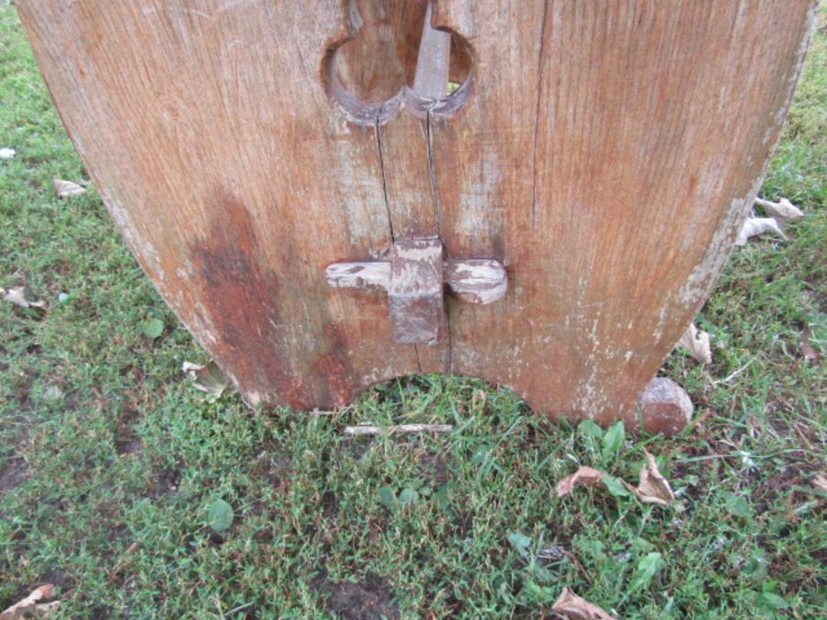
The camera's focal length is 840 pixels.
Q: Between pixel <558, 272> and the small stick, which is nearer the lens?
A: Pixel <558, 272>, I think.
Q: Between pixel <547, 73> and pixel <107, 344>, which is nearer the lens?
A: Pixel <547, 73>, I think.
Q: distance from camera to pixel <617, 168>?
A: Pixel <617, 168> sits about 33 centimeters away.
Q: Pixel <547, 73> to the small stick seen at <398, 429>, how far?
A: 22 centimeters
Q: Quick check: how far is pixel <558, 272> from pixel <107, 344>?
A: Best guess: 30 centimeters.
